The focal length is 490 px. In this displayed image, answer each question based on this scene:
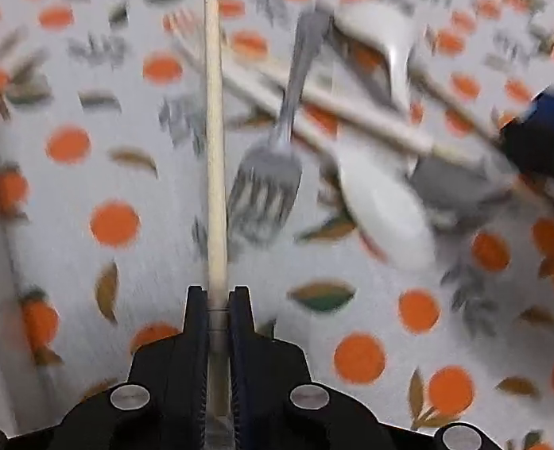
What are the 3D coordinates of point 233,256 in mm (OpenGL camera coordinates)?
(-18, -13, -200)

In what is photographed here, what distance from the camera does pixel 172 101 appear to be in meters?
0.235

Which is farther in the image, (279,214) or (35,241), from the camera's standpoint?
(279,214)

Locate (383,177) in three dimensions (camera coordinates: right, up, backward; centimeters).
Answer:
(4.7, 2.0, -21.0)

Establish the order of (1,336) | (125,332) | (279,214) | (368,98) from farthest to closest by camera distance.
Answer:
(368,98), (279,214), (125,332), (1,336)

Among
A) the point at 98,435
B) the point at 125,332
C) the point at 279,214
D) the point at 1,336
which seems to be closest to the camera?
the point at 98,435

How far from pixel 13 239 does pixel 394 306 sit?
162 mm

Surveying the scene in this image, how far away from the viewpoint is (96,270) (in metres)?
0.186

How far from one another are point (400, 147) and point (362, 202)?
0.182ft

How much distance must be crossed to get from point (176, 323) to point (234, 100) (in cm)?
11.9

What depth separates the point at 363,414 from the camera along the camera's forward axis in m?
0.079

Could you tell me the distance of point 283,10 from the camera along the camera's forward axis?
0.287m

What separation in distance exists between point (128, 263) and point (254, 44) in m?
0.149

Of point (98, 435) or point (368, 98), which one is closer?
point (98, 435)

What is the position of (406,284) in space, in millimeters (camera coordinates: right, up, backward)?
(56, -26, -207)

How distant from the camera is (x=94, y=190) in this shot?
203mm

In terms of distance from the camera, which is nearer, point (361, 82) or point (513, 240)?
point (513, 240)

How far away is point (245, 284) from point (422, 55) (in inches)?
7.54

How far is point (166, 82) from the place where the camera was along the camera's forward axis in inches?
9.47

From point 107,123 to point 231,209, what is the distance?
0.249 ft

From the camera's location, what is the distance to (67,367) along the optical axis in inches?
6.48

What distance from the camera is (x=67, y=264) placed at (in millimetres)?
184

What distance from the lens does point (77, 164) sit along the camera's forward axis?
0.208 m
